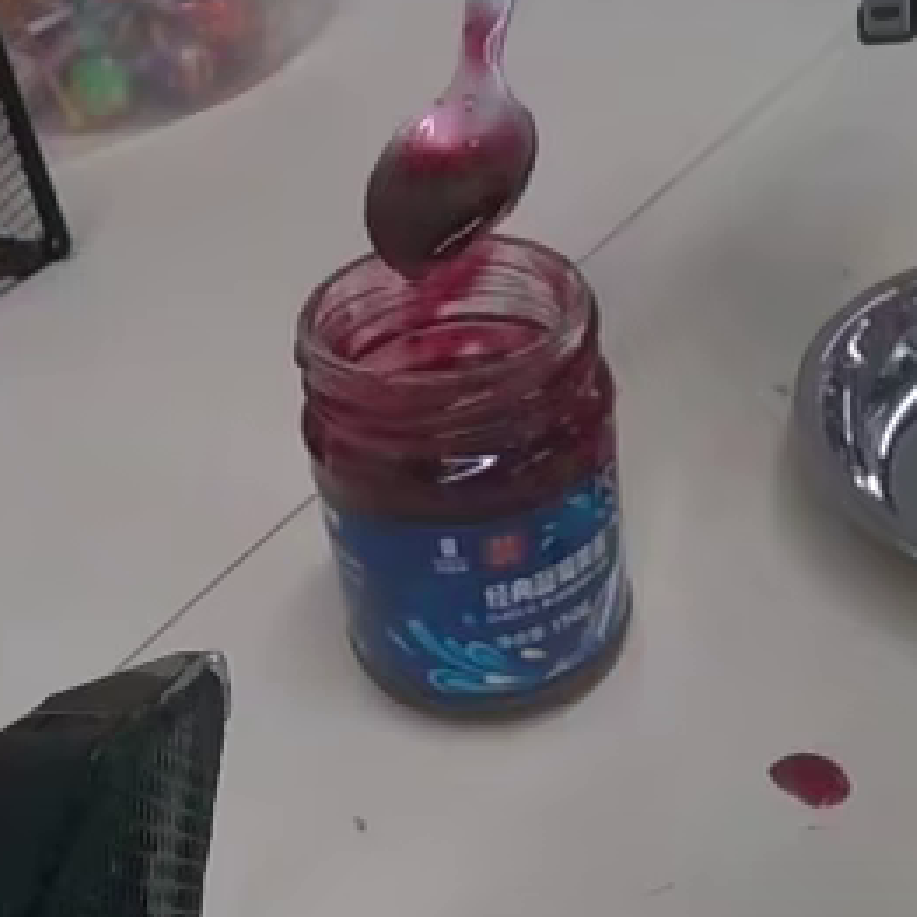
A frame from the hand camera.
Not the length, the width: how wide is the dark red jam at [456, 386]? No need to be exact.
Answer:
It's about 5 centimeters across.
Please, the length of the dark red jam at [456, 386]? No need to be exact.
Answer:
It comes to about 8 centimeters.
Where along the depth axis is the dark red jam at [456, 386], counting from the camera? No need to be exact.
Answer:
Somewhere near 23 centimeters.
